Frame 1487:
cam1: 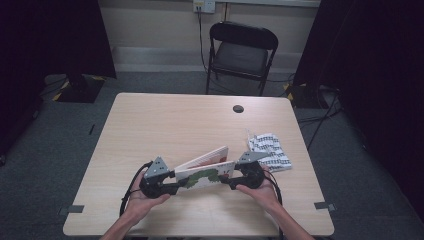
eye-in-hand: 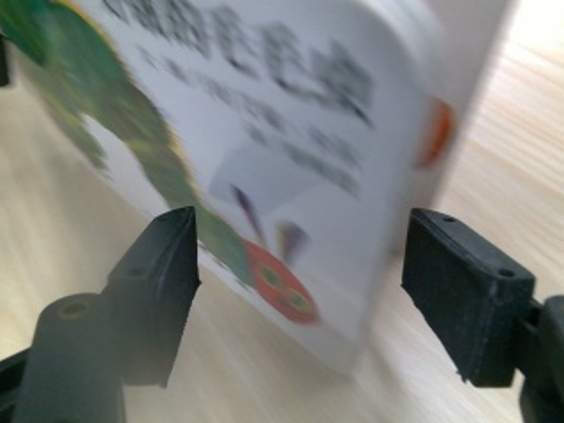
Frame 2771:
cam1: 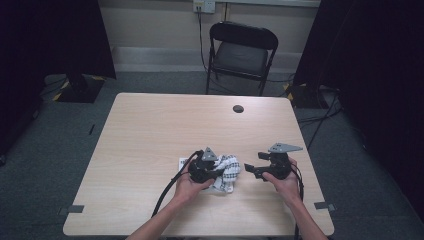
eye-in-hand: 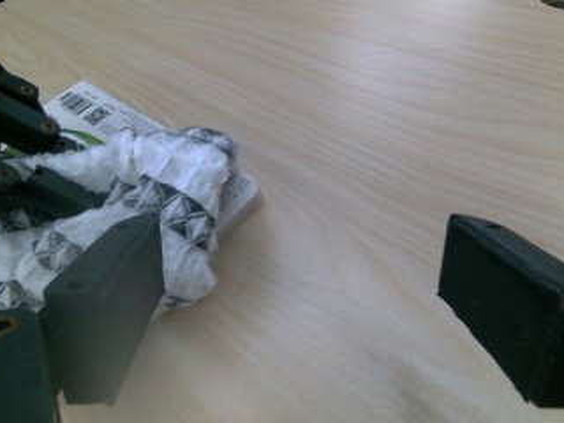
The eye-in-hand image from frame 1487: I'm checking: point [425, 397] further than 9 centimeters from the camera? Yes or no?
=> Yes.
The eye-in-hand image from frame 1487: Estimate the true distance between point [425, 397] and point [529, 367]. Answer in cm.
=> ~6.7 centimeters.
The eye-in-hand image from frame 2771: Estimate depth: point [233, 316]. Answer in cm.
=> ~16.0 centimeters.
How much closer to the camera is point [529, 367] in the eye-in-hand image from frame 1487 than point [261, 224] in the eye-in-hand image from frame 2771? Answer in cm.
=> 11.9 centimeters.
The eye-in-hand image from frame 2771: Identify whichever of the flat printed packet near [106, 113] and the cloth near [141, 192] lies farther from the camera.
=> The flat printed packet.
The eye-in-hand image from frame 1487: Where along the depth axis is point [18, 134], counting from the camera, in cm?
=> ~22.9 centimeters.
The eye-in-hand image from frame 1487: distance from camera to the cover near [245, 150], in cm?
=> ~9.4 centimeters.
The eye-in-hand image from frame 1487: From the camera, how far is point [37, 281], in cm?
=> ~16.7 centimeters.
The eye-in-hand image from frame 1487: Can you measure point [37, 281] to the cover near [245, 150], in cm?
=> ~13.3 centimeters.
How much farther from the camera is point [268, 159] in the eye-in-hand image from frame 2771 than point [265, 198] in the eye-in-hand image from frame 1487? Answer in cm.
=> 11.4 centimeters.
